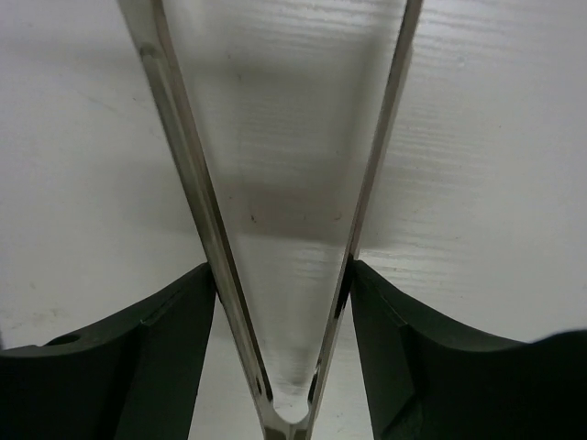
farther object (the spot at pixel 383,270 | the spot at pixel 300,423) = the spot at pixel 300,423
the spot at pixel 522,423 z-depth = 42 millimeters
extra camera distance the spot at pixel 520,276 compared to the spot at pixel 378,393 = 56 millimeters
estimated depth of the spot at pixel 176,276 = 174 millimeters
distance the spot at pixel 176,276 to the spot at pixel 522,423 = 157 millimeters
